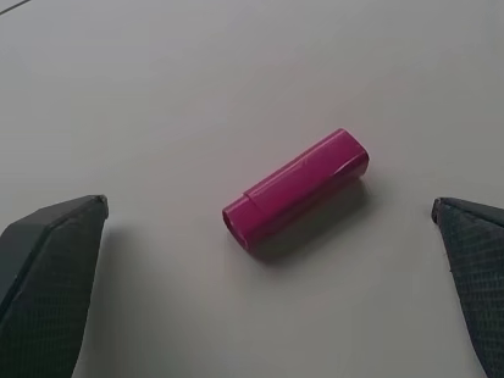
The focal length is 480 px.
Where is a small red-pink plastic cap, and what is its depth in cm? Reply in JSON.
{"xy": [337, 161], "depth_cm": 10.0}
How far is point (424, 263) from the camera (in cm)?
10.0
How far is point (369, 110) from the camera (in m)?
0.116
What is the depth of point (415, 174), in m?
0.108
